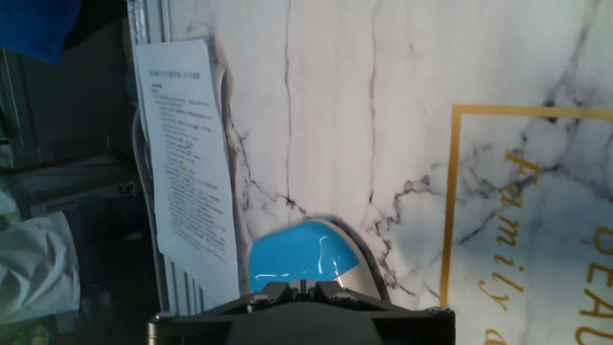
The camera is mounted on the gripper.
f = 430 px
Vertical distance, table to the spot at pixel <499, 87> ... 0 mm.
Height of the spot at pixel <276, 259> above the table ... 24 mm.
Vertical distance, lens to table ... 222 mm.
